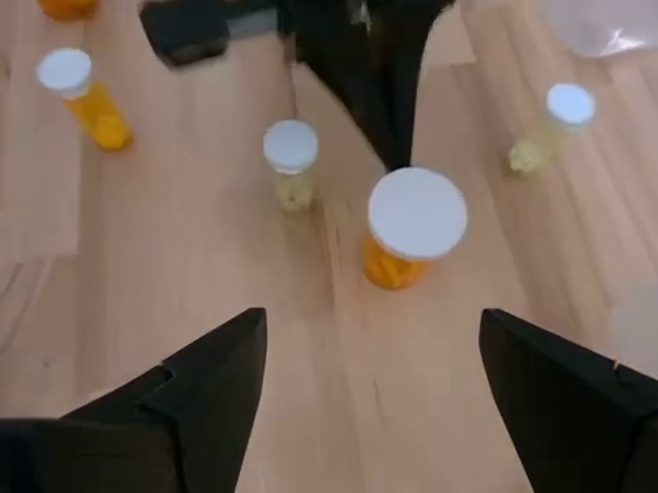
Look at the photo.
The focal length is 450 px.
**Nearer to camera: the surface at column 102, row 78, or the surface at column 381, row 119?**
The surface at column 381, row 119

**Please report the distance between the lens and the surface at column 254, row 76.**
30.7 cm

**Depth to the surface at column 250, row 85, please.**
30.4 cm

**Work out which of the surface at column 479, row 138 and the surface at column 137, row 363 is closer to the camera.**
The surface at column 137, row 363

